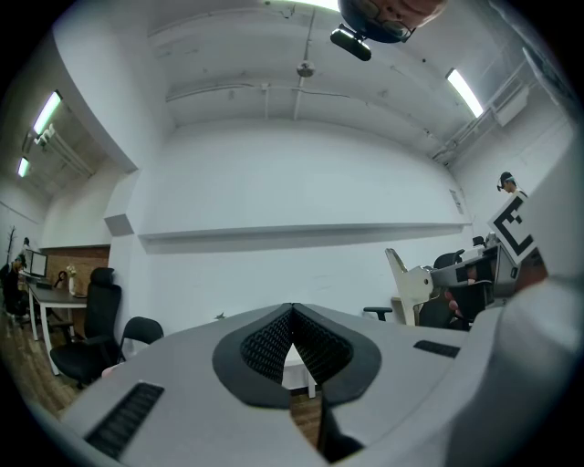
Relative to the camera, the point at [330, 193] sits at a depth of 125.5 centimetres.
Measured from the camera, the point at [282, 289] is 108.8 centimetres away.
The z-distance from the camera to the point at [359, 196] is 129.9 centimetres.
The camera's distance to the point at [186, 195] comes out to 106.6 centimetres.
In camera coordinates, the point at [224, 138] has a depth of 136.1 centimetres.
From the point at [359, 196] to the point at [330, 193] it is 31.9 centimetres.
